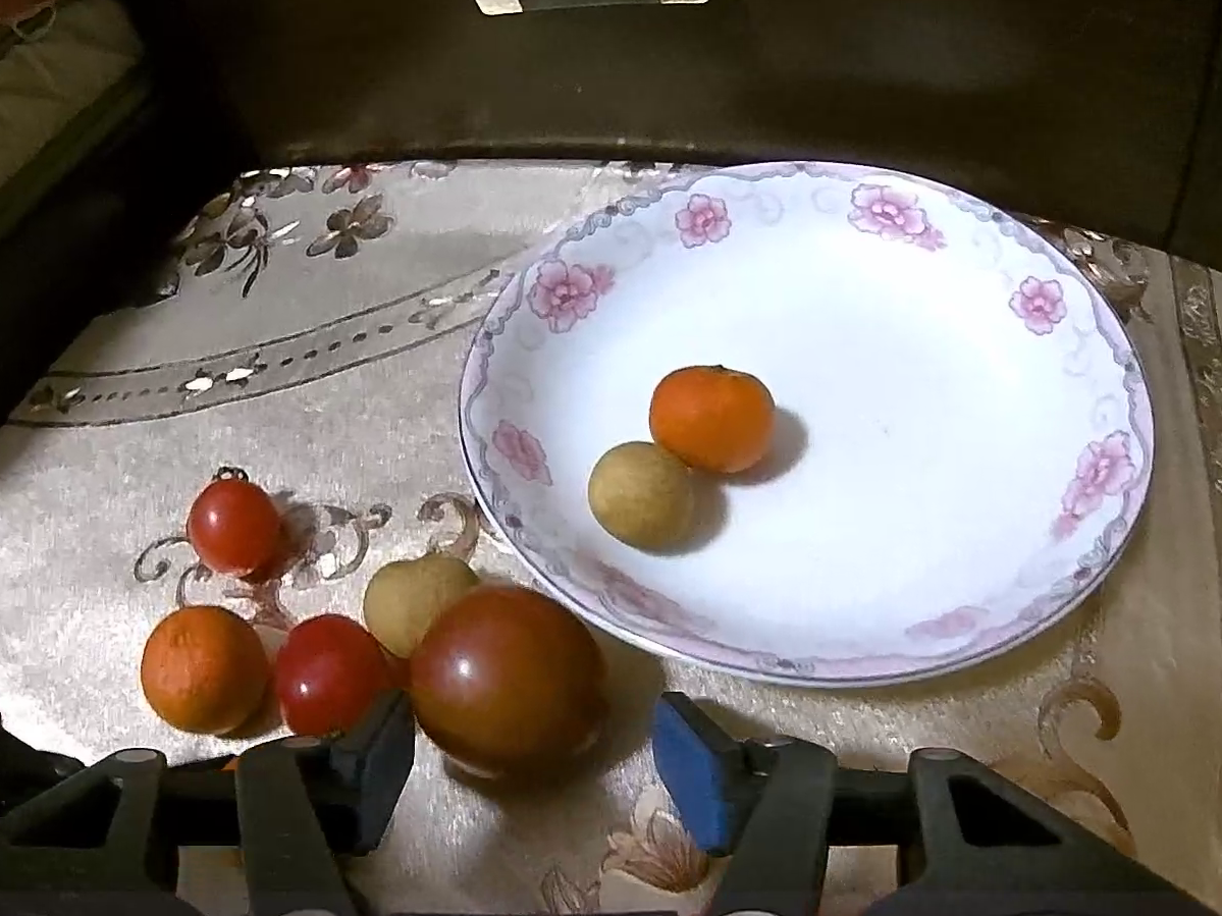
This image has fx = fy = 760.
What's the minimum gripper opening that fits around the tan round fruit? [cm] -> 2.4
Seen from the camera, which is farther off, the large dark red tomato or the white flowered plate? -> white flowered plate
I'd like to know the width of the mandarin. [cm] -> 3.1
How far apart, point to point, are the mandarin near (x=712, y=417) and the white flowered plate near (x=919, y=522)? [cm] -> 5.8
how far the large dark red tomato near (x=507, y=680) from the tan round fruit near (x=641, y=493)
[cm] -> 5.4
